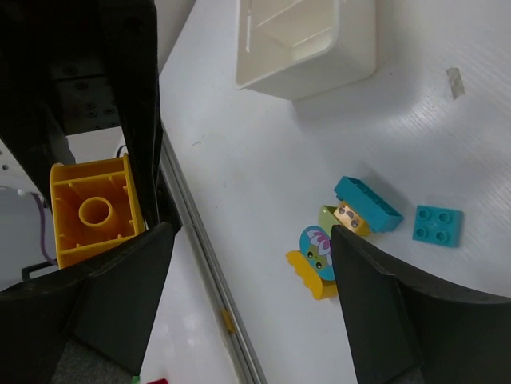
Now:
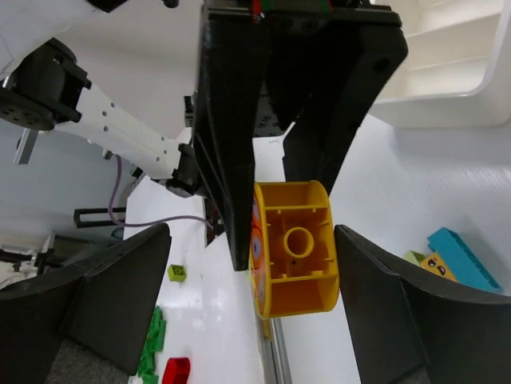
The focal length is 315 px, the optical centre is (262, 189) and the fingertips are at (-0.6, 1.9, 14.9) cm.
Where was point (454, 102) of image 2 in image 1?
[322, 60]
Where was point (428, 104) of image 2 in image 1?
[302, 68]
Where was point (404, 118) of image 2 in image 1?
[291, 87]
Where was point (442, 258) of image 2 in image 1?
[349, 204]
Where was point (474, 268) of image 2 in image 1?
[375, 205]
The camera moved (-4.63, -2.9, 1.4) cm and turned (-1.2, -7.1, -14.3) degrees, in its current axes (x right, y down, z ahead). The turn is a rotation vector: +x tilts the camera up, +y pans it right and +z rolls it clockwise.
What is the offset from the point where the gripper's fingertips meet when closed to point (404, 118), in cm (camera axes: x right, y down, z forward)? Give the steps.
Same point in image 1: (291, 87)
Lens distortion: small
Corrected for the turn = (291, 87) rotated by (1.2, 7.1, 14.3) degrees = (357, 93)
Parallax in x = 357 - 404 = -47 px
Pixels from centre = 357 - 262 = 95 px
Depth = (focal length * move right - pixels from centre * move ahead) / parallax = (315 * (-4.63) - 95 * 1.4) / (-47) = (-1458.45 - 133) / (-47) = -1591.45 / (-47) = 33.9 cm
Right of the camera ≈ 15.4 cm
Down from the camera ≈ -7.8 cm
Offset = (right, down, depth) - fingertips = (15.4, -7.8, 33.9) - (-0.6, 1.9, 14.9) = (16.0, -9.7, 19.0) cm
Between the fingers? no
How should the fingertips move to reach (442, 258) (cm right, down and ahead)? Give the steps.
Same point in image 1: (349, 204)
Lens distortion: small
Corrected for the turn = (349, 204) rotated by (1.2, 7.1, 14.3) degrees = (386, 225)
Parallax in x = 386 - 442 = -56 px
Pixels from centre = 386 - 262 = 124 px
Depth = (focal length * move right - pixels from centre * move ahead) / parallax = (315 * (-4.63) - 124 * 1.4) / (-56) = (-1458.45 - 173.6) / (-56) = -1632.05 / (-56) = 29.1 cm
Right of the camera ≈ 16.9 cm
Down from the camera ≈ 6.5 cm
Offset = (right, down, depth) - fingertips = (16.9, 6.5, 29.1) - (-0.6, 1.9, 14.9) = (17.5, 4.6, 14.2) cm
Between the fingers? no
